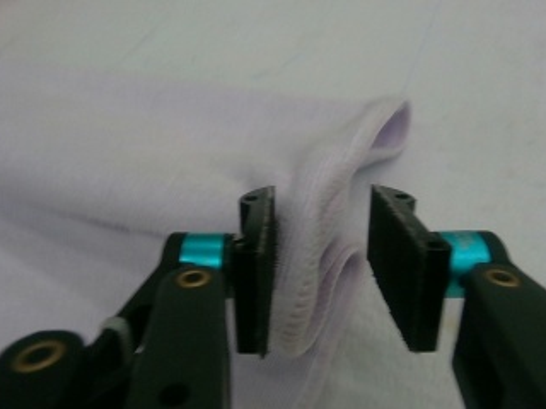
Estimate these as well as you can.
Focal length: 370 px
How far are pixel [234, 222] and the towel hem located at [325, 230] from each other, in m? around 0.041 m
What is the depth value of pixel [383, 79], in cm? around 20.7 cm
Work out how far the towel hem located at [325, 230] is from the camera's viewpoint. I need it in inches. around 4.5 in
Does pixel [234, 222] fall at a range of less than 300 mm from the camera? yes
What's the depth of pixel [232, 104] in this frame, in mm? around 201 mm
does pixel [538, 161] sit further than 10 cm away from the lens yes
